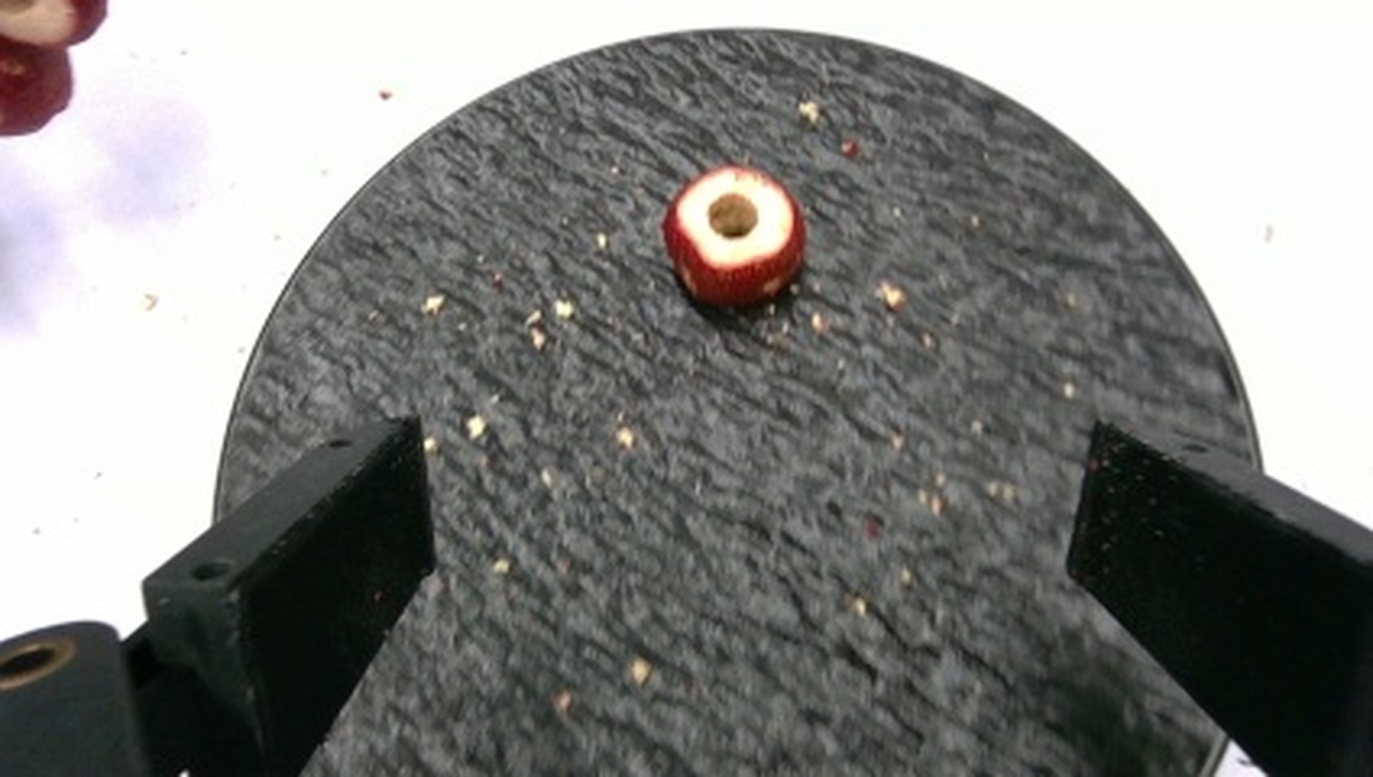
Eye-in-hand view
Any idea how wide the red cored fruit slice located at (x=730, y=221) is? 2.9 cm
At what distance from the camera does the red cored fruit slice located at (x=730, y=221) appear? 15.3 cm
